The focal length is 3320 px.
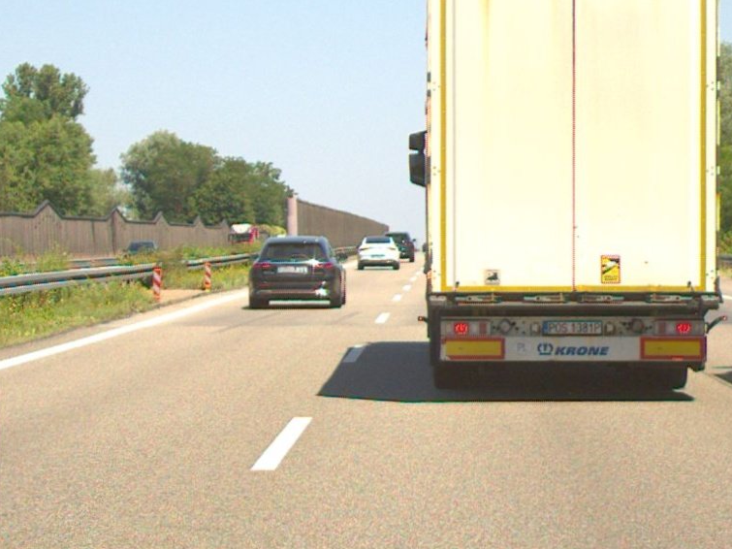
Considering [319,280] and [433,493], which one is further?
[319,280]

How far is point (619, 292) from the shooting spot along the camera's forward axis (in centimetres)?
2793

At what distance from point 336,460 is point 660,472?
2.29m

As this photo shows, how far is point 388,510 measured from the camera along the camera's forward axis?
59.3 ft

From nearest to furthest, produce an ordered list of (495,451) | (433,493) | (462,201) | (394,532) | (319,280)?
(394,532)
(433,493)
(495,451)
(462,201)
(319,280)

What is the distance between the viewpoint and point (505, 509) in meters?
18.0

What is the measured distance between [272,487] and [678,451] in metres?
3.98

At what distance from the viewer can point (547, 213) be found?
1098 inches

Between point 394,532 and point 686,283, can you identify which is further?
point 686,283

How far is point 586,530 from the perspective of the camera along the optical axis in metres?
16.8

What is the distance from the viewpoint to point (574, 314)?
29769mm

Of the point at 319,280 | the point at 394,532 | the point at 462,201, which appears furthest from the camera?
the point at 319,280

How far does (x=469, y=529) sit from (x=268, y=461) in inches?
184

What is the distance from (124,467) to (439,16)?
7721 millimetres

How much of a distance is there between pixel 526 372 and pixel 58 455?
9.14 meters

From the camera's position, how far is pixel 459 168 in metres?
27.8

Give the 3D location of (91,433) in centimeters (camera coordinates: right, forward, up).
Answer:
(-207, 2507, -119)

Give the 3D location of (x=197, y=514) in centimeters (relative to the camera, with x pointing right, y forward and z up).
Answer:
(-91, 1787, -128)

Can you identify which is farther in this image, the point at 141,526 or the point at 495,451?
the point at 495,451

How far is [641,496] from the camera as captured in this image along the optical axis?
1912cm

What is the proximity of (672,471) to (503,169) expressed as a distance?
750cm

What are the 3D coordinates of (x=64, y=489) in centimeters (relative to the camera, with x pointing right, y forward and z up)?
(-178, 1960, -126)

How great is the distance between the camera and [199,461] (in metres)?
21.7
